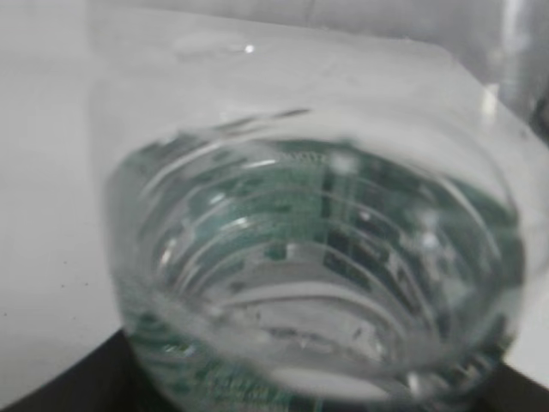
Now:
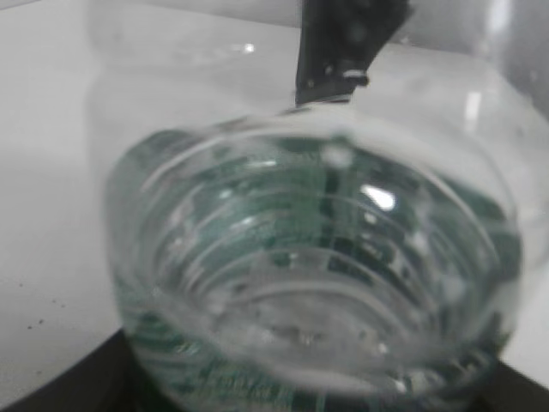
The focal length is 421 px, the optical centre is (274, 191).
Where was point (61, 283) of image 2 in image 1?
[4, 291]
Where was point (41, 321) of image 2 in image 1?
out of view
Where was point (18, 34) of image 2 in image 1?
out of view
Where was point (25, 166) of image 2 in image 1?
out of view
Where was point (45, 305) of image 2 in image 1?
out of view
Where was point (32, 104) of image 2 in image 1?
out of view
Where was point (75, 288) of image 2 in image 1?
[19, 295]
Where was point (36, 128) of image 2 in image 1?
out of view
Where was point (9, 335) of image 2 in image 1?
out of view
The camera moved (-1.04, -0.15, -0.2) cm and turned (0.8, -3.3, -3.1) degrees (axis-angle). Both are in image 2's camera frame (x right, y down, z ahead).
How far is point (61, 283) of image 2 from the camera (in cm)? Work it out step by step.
Match in image 1: (4, 291)
Lens distortion: small
With the camera's turn undone = (4, 291) rotated by (-0.8, 3.3, 3.1) degrees = (31, 280)
Disparity in x = 31 - 61 = -30 px
Pixels from centre = 31 - 274 = -243 px
Depth = (focal length × move right - pixels from centre × move ahead) / disparity = (421 × (-1.04) - (-243) × (-0.2)) / (-30) = (-437.84 - 48.6) / (-30) = -486.44 / (-30) = 16.2 cm
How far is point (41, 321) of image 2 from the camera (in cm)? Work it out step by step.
Match in image 1: out of view, so can't triangulate
Estimated depth ≈ 14.9 cm
